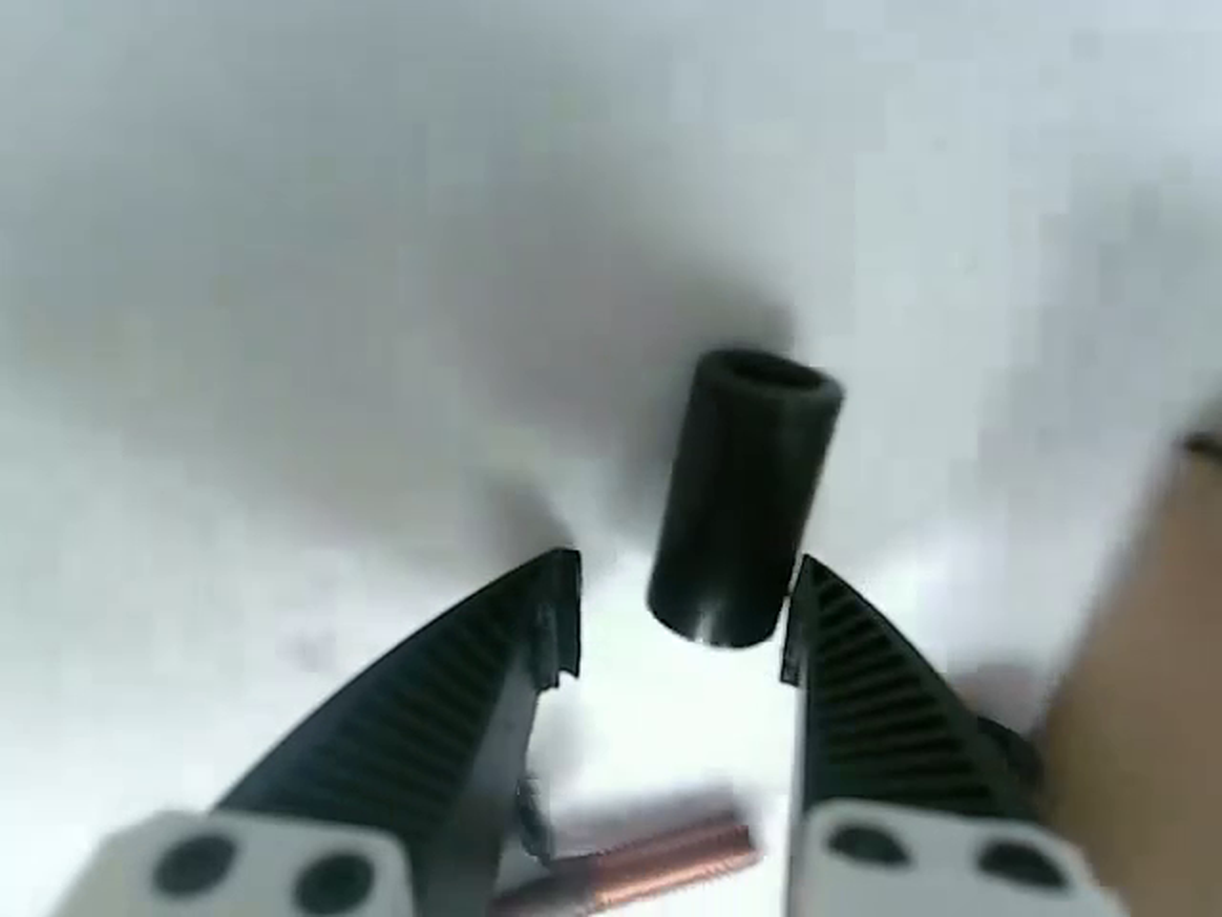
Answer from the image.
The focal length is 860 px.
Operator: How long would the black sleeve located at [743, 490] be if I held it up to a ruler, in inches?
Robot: I'd guess 1.5 in.
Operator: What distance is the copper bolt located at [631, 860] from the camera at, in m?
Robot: About 0.135 m from the camera.
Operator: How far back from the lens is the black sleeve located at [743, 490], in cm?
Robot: The black sleeve located at [743, 490] sits about 10.4 cm away.
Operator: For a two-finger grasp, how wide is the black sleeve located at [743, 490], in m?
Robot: roughly 0.018 m
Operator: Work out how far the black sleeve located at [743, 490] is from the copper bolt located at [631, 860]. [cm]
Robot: Close to 6.8 cm.
